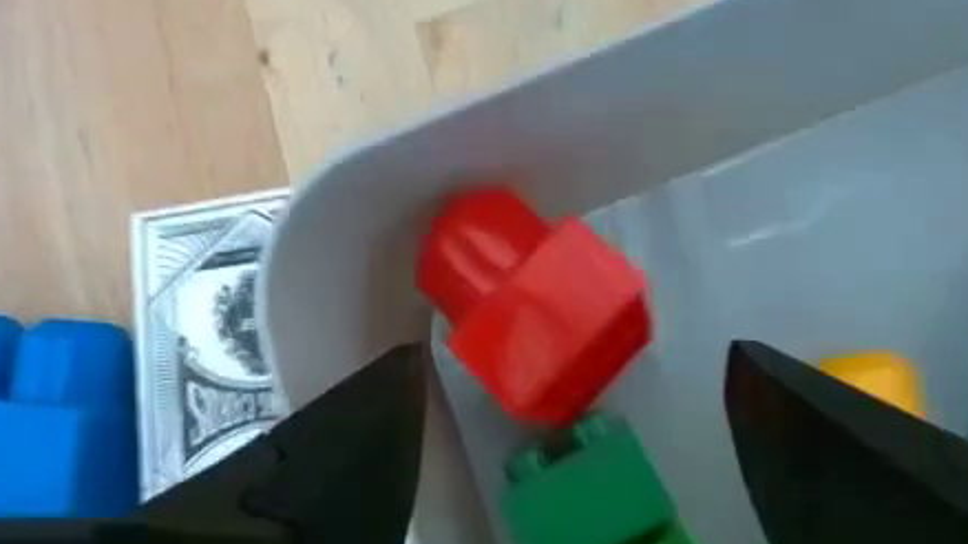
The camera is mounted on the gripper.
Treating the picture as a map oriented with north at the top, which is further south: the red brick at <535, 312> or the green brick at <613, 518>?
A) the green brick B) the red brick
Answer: A
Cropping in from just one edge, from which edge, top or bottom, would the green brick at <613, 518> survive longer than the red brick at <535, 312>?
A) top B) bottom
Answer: A
